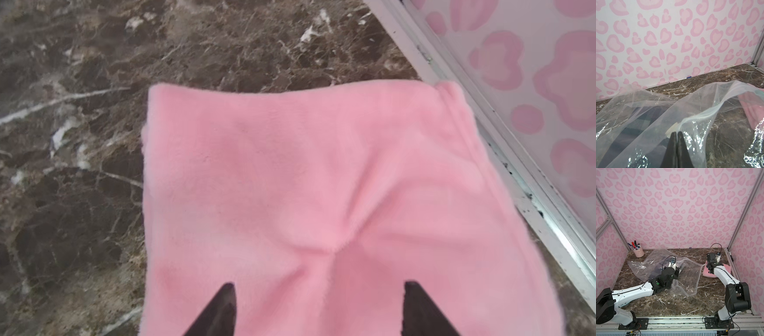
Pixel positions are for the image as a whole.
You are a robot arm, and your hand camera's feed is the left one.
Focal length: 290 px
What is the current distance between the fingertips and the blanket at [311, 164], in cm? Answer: About 12.5 centimetres from the blanket at [311, 164].
